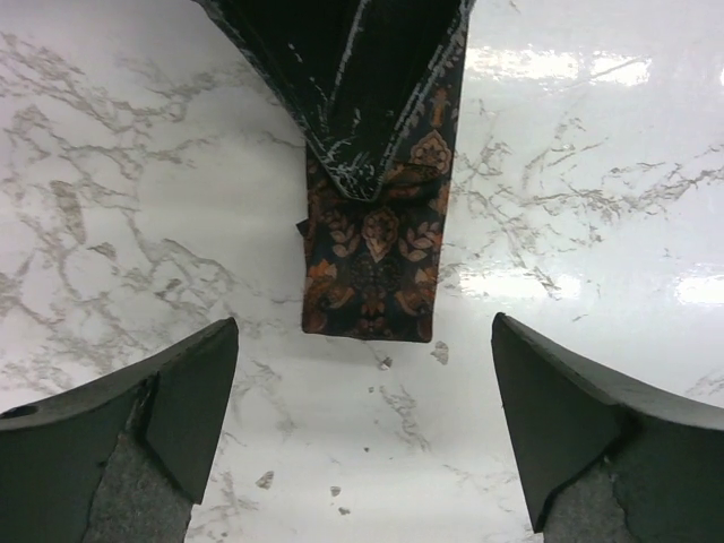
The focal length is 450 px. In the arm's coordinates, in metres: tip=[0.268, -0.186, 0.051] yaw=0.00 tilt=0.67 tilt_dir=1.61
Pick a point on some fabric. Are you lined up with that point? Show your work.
Fabric: pixel (370, 251)
Where the gripper would land, going straight down: (366, 309)
Offset right in the image: about 0.002 m
Offset up in the image: about 0.023 m
Image right, in the arm's axes = (cos(yaw), sin(yaw)) = (cos(0.00), sin(0.00)) = (1.000, 0.000)
Image up, in the arm's axes = (-sin(yaw), cos(yaw)) = (0.000, 1.000)
Move = offset right * image right + offset up * image up = 0.002 * (1.000, 0.000) + 0.023 * (0.000, 1.000) = (0.002, 0.023) m
Goal = tip + move = (0.268, -0.186) + (0.002, 0.023) = (0.270, -0.163) m
Distance to move = sqrt(0.002^2 + 0.023^2) = 0.023 m
Lined up (within 0.02 m)? 0.023 >= 0.02, so no
